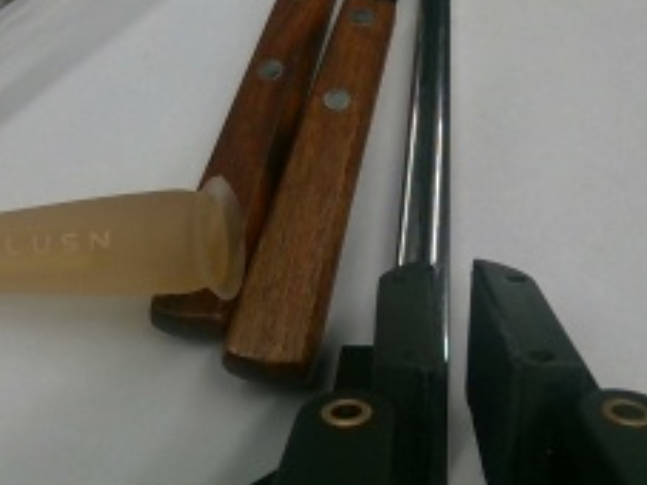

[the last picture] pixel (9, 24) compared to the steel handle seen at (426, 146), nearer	the steel handle seen at (426, 146)
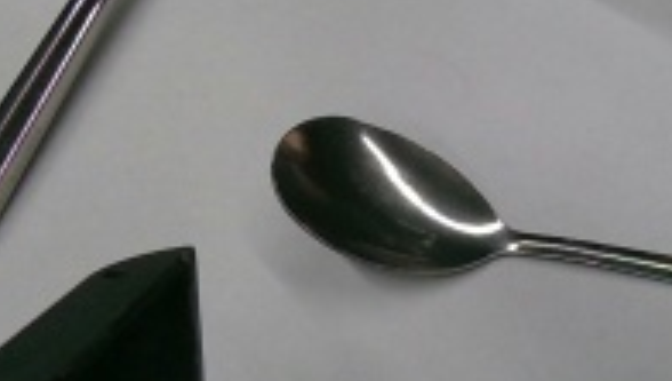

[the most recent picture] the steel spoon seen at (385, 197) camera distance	15.6 cm
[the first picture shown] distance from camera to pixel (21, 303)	13.1 cm
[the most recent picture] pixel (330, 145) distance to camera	16.0 cm
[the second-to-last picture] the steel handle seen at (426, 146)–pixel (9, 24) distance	11.4 cm
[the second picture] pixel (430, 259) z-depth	15.3 cm
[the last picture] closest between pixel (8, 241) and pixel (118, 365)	pixel (118, 365)
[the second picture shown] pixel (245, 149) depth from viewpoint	19.2 cm
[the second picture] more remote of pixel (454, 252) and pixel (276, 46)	pixel (276, 46)
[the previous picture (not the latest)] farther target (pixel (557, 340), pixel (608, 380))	pixel (608, 380)
